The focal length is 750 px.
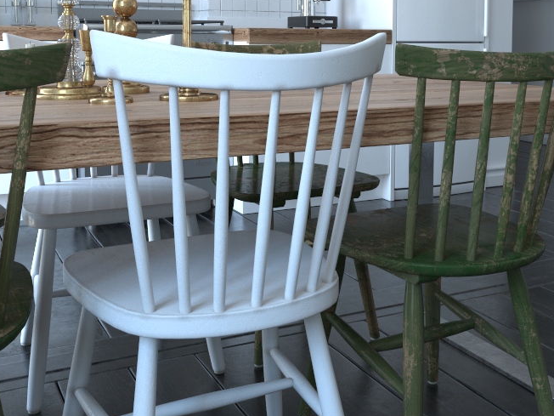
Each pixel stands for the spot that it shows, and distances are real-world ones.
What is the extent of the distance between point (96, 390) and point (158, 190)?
49cm

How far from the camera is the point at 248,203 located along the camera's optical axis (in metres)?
3.61

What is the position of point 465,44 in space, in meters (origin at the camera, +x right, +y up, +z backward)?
(1.00, 0.86, -3.85)

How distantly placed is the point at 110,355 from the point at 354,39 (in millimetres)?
2100

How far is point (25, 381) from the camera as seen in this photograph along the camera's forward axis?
1.93 metres

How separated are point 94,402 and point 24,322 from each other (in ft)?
1.05

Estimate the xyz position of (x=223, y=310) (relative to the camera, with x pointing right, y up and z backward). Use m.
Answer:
(-0.08, -0.14, -1.11)

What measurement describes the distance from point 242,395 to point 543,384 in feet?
1.94

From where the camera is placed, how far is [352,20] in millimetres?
4007

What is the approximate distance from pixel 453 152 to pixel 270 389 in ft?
1.78

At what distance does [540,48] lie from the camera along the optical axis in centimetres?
574

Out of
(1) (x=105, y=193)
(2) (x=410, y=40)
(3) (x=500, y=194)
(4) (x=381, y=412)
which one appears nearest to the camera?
(4) (x=381, y=412)

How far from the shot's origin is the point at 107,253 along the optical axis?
1.40 m

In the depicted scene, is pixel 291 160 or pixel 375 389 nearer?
pixel 375 389

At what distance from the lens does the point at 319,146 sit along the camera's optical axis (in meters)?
1.18

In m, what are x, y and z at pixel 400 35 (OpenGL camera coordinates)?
(0.63, 0.87, -3.69)

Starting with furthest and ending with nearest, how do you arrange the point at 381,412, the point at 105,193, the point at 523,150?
the point at 523,150 → the point at 105,193 → the point at 381,412

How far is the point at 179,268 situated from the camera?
3.54 ft

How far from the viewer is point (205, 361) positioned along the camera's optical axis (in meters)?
2.03

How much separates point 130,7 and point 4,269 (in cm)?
75

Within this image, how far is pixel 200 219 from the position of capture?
3.51m

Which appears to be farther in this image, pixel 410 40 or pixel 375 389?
pixel 410 40
